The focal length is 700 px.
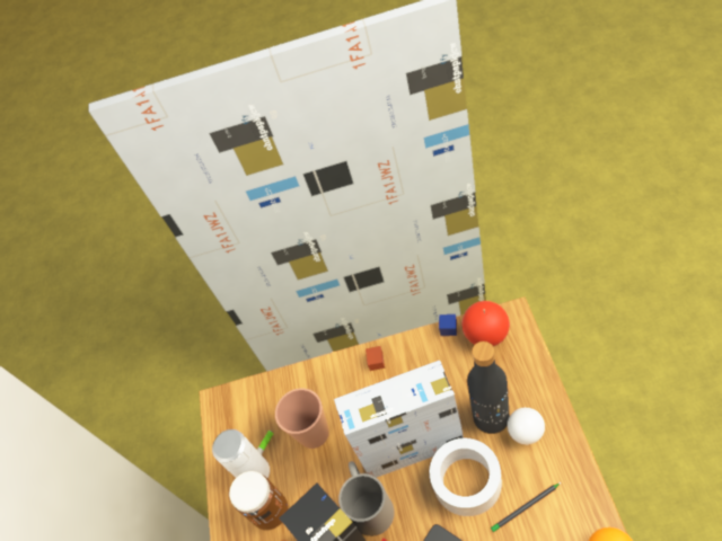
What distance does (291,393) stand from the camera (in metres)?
1.146

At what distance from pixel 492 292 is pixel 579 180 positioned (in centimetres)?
50.3

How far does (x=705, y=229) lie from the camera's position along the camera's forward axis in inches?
81.09

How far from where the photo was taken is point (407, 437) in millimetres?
1048

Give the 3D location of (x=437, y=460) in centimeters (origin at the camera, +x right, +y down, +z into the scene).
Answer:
(11.8, 29.4, 108.2)

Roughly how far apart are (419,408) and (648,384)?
108.7cm

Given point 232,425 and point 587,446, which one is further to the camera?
point 232,425

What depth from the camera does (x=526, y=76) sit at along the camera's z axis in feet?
8.456

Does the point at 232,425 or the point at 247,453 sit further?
the point at 232,425

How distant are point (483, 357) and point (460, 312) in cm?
98.9

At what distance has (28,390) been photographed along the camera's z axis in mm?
1186

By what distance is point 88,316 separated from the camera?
2.342m

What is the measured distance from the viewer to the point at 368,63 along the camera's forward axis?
4.022ft

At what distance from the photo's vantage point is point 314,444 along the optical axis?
116.6 cm

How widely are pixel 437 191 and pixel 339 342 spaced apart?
59.7 cm

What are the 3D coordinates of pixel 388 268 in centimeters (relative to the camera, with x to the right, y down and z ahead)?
(6.8, -0.4, 171.4)

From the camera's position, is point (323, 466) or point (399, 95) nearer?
point (323, 466)
